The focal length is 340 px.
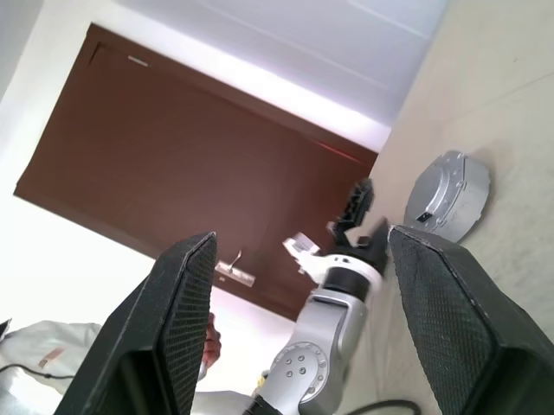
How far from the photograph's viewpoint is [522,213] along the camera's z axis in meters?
0.24

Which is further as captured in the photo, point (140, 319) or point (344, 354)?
point (344, 354)

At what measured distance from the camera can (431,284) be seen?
0.08 metres

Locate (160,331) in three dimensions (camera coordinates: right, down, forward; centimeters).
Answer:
(-2.0, 2.2, 6.1)

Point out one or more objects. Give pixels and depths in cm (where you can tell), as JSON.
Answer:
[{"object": "housing", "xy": [447, 195], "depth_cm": 31.0}, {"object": "brown door", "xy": [173, 156]}]

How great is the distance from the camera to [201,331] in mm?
84

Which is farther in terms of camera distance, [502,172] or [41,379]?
[41,379]

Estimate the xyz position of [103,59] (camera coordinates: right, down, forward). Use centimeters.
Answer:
(-74.5, -65.3, 148.2)

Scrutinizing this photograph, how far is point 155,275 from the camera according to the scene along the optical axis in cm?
7.4

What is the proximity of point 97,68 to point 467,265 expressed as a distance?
5.722 feet

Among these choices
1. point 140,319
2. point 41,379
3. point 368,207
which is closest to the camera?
point 140,319

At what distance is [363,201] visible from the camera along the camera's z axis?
0.38 m

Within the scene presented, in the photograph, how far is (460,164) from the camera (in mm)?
306

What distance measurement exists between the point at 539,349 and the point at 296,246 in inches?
12.55

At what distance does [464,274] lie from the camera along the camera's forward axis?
0.07 metres

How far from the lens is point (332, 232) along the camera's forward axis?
0.38 metres

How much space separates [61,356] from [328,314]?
68.6 centimetres
